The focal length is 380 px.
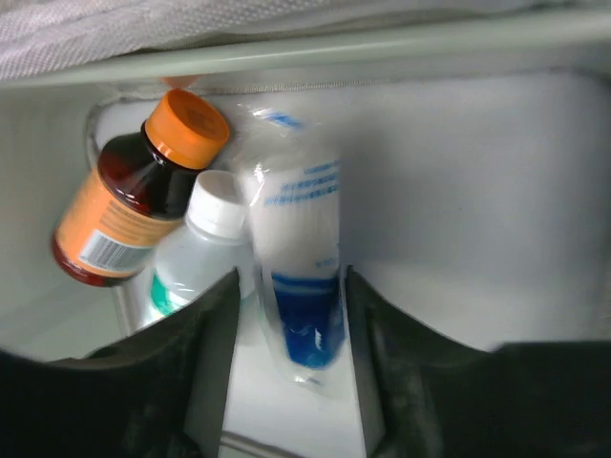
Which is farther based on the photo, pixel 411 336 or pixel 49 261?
pixel 49 261

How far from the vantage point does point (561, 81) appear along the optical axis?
12.1 cm

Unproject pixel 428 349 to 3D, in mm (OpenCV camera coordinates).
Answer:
(23, 23, 73)

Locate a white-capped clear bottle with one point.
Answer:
[196, 252]

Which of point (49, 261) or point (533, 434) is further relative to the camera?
point (49, 261)

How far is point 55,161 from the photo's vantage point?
179 millimetres

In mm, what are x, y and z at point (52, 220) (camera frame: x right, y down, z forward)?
(-125, -5, 182)

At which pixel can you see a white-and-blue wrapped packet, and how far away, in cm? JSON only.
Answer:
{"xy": [297, 259], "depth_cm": 12.1}

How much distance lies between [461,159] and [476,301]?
60mm

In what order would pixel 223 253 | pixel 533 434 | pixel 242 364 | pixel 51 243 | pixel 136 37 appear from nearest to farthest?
pixel 533 434 → pixel 136 37 → pixel 223 253 → pixel 51 243 → pixel 242 364

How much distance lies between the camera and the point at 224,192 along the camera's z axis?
14.1 centimetres

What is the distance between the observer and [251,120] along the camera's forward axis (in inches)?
6.50

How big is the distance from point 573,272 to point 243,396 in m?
0.180

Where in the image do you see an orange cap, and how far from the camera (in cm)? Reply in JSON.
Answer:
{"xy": [187, 130], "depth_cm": 13.6}

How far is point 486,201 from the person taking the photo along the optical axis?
0.465 ft

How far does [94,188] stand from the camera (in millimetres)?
150

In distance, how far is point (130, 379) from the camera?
2.44 inches

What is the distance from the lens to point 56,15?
0.067 m

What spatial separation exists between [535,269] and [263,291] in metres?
0.105

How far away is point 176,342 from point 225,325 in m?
0.047
